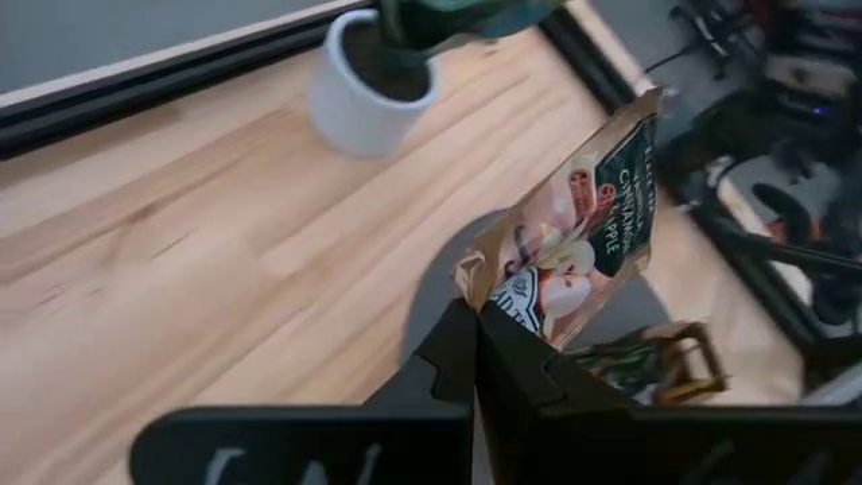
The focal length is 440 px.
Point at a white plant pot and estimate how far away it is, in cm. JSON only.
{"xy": [364, 120], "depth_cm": 34.1}
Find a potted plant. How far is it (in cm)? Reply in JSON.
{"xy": [375, 85], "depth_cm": 33.1}
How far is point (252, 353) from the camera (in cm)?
28.5
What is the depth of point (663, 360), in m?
0.376
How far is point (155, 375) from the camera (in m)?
0.254
